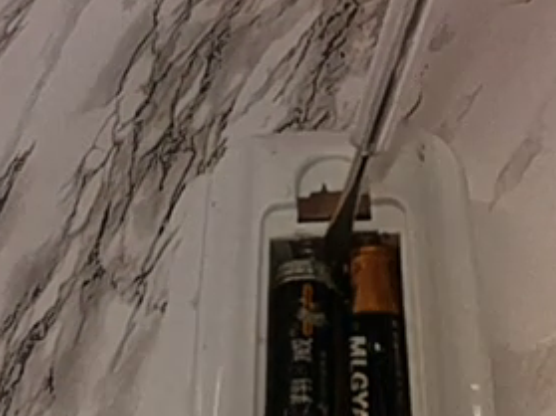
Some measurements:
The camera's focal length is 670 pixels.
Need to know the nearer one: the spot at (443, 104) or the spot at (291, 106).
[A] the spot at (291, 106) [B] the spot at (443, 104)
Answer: B
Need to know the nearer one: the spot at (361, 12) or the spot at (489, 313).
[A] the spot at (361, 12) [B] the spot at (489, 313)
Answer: B
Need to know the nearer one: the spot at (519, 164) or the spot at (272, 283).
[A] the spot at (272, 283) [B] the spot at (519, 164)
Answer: A
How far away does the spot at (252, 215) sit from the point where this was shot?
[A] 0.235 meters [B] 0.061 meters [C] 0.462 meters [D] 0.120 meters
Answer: D
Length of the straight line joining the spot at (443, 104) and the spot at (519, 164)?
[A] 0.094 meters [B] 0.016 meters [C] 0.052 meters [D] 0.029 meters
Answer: D
